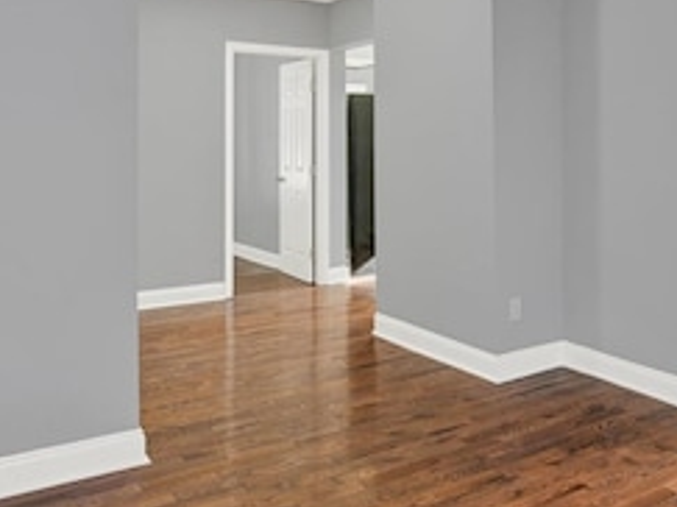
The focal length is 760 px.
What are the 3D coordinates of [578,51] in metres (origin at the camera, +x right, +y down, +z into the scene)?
(1.35, -1.14, 4.00)

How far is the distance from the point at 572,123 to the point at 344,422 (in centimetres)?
199

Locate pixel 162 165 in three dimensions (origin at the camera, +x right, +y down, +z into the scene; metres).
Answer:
(-1.35, -0.76, 6.69)

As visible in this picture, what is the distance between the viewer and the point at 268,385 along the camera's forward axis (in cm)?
440

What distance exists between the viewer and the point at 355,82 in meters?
8.89

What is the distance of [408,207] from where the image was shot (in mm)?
4814

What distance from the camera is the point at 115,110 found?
329cm

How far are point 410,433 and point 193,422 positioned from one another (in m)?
1.05

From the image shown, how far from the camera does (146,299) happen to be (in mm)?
6660

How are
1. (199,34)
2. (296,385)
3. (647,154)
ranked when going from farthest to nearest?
(199,34) → (296,385) → (647,154)

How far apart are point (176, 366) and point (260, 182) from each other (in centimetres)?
392

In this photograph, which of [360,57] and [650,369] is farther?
[360,57]

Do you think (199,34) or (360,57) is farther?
(360,57)

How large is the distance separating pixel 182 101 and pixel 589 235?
390cm

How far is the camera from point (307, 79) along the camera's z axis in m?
7.21

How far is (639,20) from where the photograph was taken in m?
3.55

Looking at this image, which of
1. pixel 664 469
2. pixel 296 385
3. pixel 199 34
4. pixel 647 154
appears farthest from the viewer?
pixel 199 34

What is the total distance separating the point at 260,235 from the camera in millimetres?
8665

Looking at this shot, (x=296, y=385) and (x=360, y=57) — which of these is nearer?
(x=296, y=385)

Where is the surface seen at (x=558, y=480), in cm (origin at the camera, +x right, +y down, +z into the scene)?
(86, 87, 292)

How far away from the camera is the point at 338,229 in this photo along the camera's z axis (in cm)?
731

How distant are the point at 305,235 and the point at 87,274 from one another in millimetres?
4210

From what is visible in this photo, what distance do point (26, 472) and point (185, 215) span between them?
365cm
